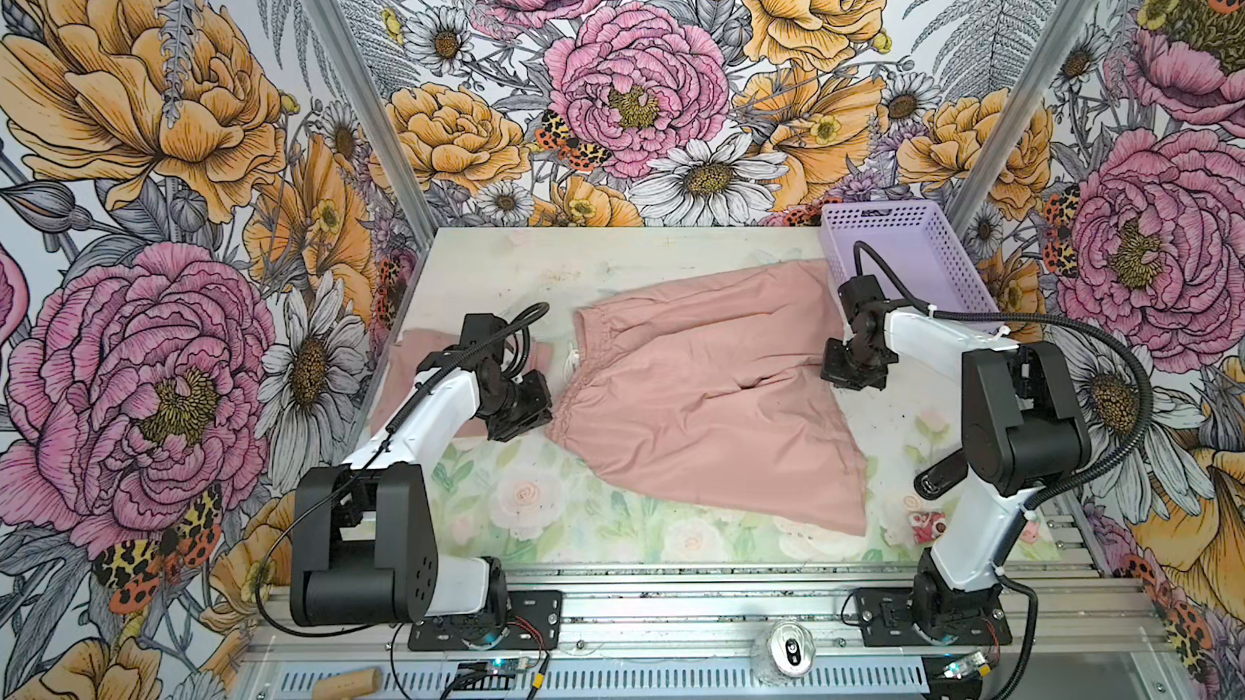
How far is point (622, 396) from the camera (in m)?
0.933
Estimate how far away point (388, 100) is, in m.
1.028
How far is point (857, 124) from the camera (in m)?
1.076
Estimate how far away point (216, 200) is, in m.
0.687
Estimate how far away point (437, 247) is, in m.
1.218
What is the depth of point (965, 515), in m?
0.605
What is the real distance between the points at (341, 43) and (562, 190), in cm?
46.6
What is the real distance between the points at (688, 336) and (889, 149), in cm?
57.2
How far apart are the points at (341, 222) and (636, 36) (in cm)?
60.2
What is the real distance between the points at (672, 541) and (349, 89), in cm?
92.7
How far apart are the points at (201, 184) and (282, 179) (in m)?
0.141
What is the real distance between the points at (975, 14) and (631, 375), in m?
0.830
